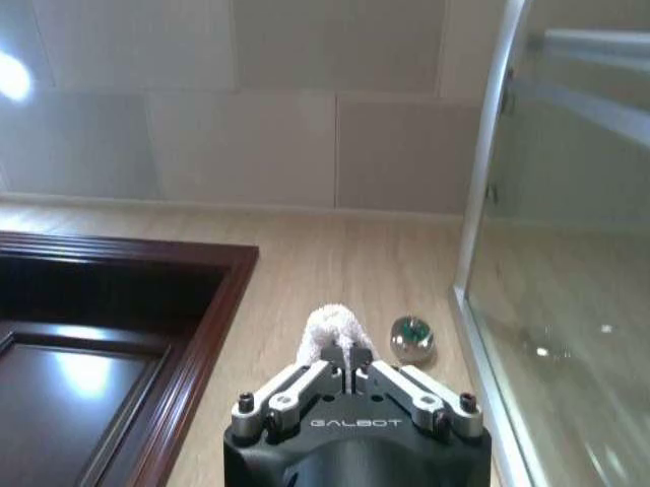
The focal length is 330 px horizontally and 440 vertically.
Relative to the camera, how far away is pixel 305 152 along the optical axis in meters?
0.973

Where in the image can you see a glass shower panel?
(568, 254)

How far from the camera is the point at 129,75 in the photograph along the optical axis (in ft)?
3.195

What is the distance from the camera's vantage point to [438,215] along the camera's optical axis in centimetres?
99.4

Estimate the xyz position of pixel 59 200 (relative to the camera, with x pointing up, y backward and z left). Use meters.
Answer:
(0.130, -1.153, 0.949)

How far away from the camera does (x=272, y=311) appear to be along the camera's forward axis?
734mm

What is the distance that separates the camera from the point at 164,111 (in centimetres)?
99.9

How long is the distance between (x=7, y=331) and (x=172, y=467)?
0.710 meters

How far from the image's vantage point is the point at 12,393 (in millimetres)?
718

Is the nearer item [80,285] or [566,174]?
[566,174]

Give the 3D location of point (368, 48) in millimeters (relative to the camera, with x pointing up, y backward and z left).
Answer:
(389, -844, -103)

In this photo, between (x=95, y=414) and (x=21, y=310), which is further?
(x=21, y=310)

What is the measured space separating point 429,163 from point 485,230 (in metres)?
0.316

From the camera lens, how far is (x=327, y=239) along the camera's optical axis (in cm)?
94.6

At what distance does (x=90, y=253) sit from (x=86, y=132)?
36.8cm

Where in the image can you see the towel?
[331,329]

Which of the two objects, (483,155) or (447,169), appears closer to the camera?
(483,155)

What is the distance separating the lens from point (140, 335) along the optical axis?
2.768 ft

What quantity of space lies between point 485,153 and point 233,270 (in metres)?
0.604
